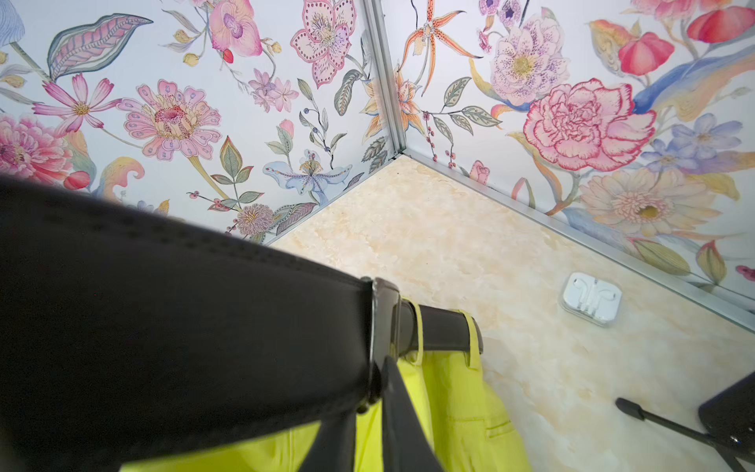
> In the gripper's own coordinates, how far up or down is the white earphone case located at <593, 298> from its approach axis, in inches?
Go 5.9 inches down.
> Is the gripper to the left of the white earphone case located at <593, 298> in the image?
Yes.
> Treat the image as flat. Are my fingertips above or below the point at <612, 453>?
In the image, the fingertips are above the point at <612, 453>.
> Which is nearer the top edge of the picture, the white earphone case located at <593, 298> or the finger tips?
The white earphone case located at <593, 298> is nearer the top of the picture than the finger tips.
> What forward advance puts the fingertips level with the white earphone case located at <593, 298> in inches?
Still 8.5 inches.
